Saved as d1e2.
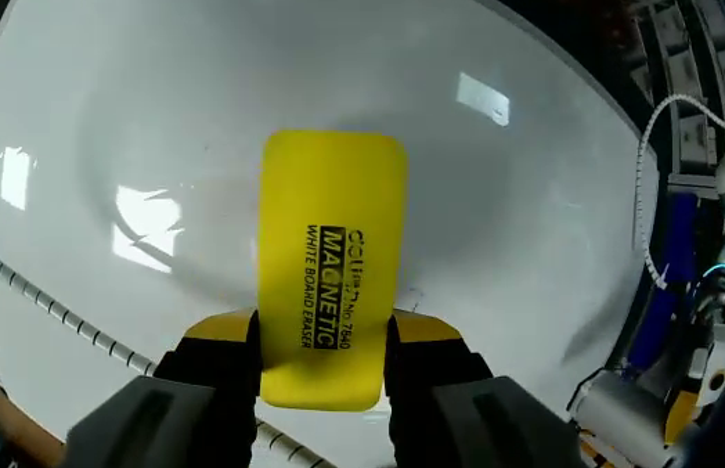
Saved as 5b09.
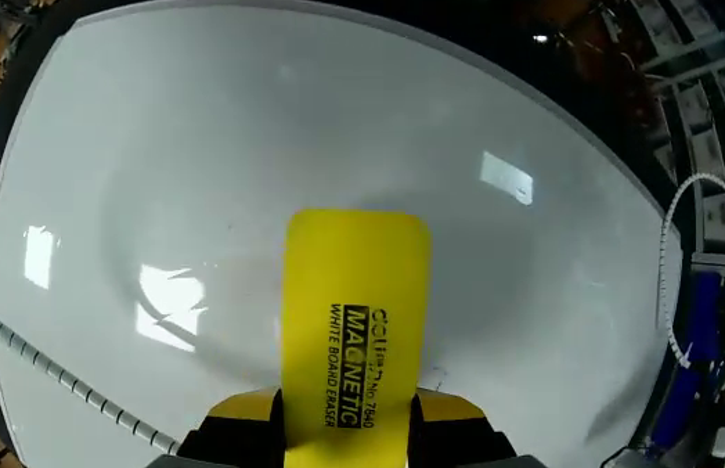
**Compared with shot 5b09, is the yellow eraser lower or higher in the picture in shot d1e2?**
higher

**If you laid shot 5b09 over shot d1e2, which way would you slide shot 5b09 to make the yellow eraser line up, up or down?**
up

